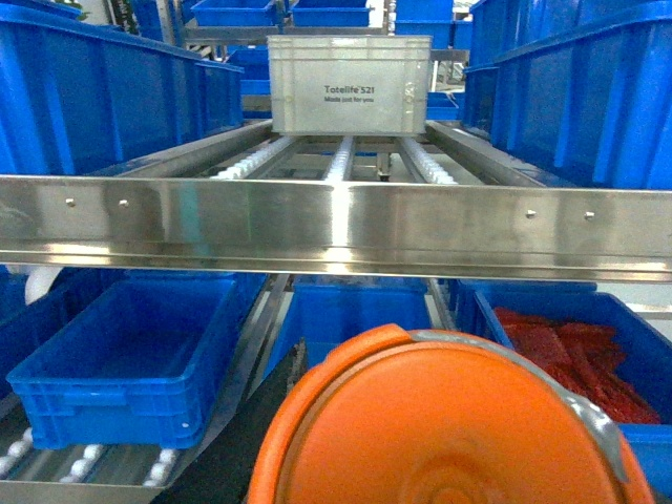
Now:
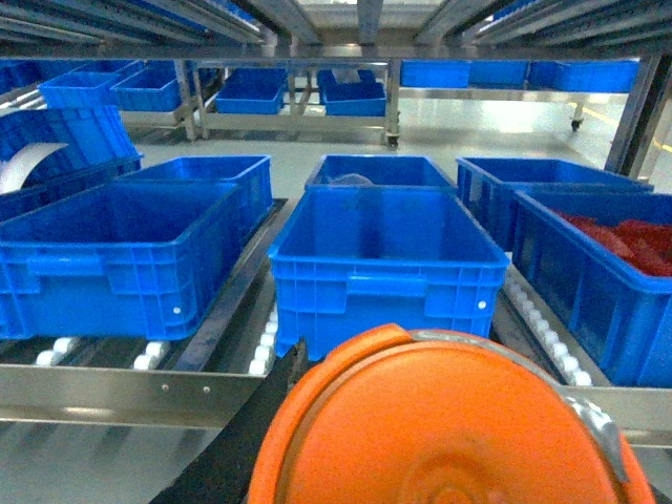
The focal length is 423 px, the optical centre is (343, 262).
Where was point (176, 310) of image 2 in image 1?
[185, 425]
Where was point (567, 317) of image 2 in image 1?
hidden
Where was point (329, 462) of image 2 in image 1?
moved
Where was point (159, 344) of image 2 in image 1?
[170, 451]
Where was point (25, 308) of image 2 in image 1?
[61, 425]
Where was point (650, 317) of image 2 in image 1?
hidden
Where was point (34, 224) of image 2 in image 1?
[63, 341]
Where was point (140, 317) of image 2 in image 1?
[155, 431]
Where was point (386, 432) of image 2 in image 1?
moved
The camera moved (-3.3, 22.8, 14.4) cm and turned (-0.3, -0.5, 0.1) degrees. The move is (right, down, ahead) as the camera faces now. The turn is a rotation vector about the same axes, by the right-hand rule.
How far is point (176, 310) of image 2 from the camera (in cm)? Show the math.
Match in image 1: (185, 425)
Lens distortion: small
Corrected for the turn = (185, 425) rotated by (0.3, 0.5, -0.1) degrees = (190, 422)
Parallax in y = 422 - 310 = 112 px
Pixels from centre = 422 - 262 = 160 px
Depth = (focal length * move down - pixels from centre * move ahead) / parallax = (423 * 22.8 - 160 * 14.4) / 112 = (9644.4 - 2304) / 112 = 7340.4 / 112 = 65.5 cm
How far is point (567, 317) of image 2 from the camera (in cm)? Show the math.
Match in image 1: hidden, so can't triangulate
Depth: about 71.0 cm
